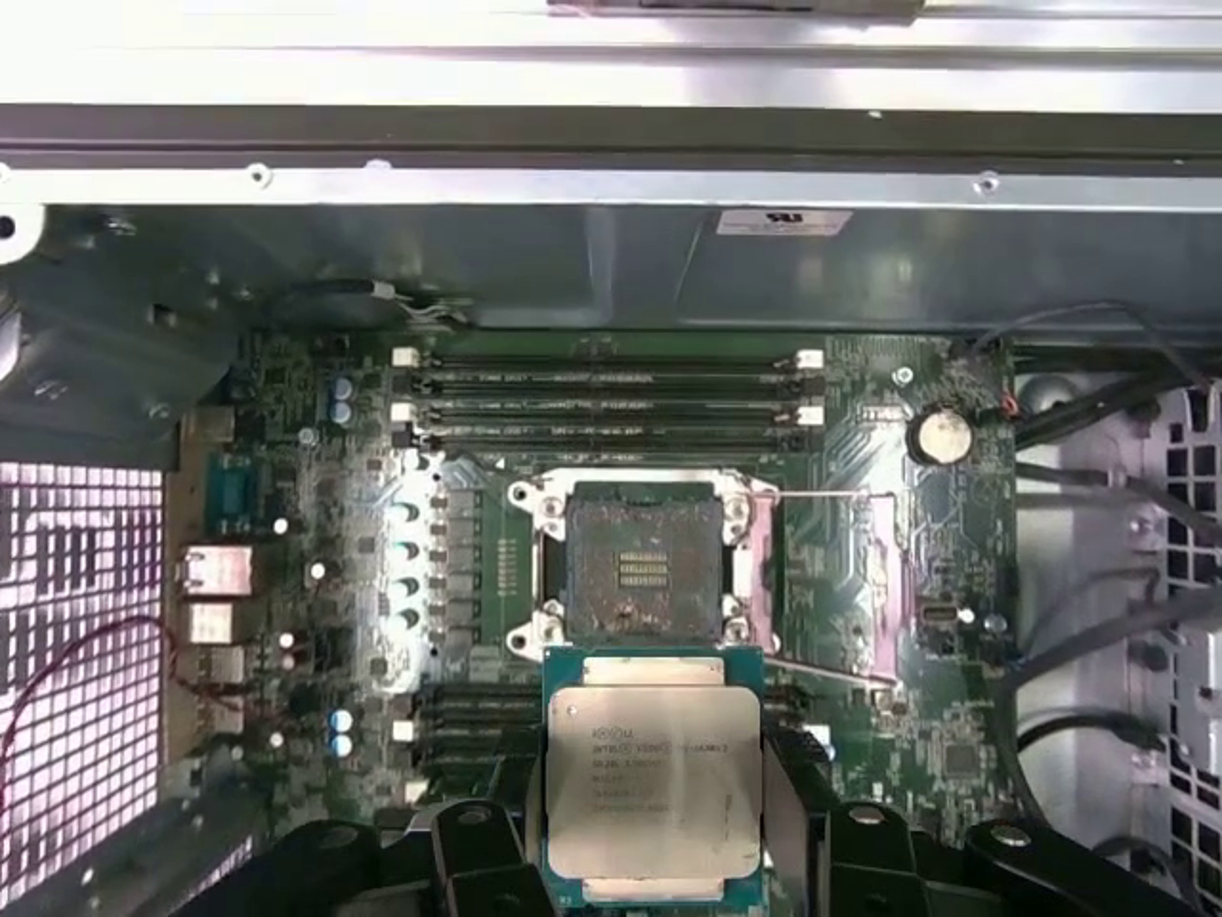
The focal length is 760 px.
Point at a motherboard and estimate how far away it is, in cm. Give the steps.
Position in the image: (455, 501)
Edges: (194, 579), (1015, 586)
Size in the image = sqrt((1015 - 194)^2 + (586 - 579)^2) = 821 px
Real size: about 30.0 cm
Depth = focal length * real size / size in the image = 760 * 30.0 / 821 = 27.8 cm
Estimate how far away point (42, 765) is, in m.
0.20
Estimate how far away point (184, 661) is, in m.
0.26
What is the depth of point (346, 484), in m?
0.29
